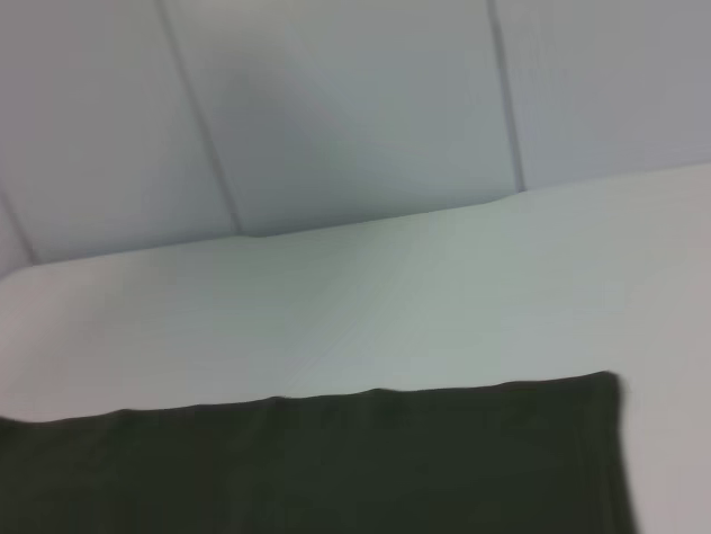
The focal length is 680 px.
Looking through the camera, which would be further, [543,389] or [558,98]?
[558,98]

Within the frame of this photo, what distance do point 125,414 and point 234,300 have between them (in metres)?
0.202

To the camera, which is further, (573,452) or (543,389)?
(543,389)

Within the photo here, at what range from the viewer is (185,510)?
1.454ft

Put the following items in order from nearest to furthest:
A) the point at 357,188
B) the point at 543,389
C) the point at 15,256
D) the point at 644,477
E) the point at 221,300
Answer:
the point at 644,477 < the point at 543,389 < the point at 221,300 < the point at 357,188 < the point at 15,256

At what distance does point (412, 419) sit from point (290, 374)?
0.451 feet

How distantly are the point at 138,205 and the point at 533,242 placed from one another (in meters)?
0.573

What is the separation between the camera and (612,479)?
38.0 cm

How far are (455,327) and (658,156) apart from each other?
1.201ft

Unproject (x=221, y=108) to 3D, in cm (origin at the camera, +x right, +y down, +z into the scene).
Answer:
(-17.2, -20.3, 88.1)

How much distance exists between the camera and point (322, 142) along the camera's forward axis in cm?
86.1

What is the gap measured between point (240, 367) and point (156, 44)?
473 millimetres

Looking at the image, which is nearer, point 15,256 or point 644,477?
point 644,477

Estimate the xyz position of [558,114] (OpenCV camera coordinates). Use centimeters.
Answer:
(23.0, -17.3, 77.4)

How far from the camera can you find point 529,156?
80.2cm

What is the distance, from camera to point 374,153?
84.9 cm

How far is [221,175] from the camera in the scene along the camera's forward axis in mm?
923

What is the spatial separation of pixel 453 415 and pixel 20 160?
81.5 centimetres

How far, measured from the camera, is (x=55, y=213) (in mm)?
1032

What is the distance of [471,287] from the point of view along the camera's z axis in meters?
0.636

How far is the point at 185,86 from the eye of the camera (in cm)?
88.1

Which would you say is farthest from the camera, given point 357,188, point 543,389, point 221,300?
point 357,188

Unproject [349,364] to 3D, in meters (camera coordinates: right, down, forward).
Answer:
(-0.005, 0.081, 0.564)
